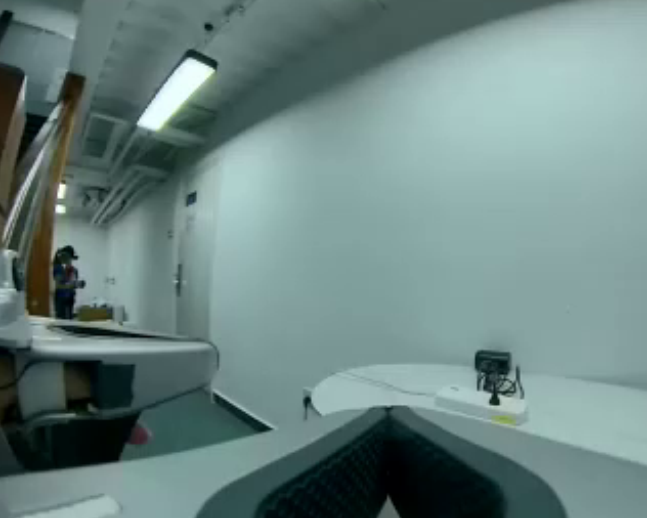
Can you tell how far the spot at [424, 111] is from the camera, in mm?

roughly 1154 millimetres

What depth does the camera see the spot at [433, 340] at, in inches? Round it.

roughly 42 inches

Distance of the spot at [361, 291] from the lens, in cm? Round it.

roughly 135 centimetres

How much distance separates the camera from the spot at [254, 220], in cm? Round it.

roughly 208 centimetres

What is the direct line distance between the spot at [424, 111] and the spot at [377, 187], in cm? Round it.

roughly 38 centimetres

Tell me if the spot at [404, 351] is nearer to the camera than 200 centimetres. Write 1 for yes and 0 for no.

1

